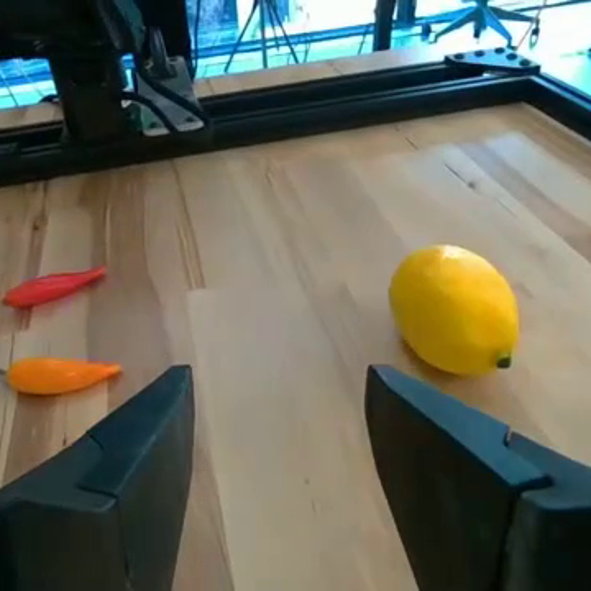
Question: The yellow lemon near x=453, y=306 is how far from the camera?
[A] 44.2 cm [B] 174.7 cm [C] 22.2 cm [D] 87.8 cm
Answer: C

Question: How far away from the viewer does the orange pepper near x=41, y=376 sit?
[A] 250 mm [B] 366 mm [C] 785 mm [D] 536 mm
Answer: A

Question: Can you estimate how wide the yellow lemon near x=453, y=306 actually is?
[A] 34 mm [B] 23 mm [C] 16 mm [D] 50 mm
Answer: D

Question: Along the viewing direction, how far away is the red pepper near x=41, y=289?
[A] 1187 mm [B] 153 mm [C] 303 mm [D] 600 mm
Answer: C

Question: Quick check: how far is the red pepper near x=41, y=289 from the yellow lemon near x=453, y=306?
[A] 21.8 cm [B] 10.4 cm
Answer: A

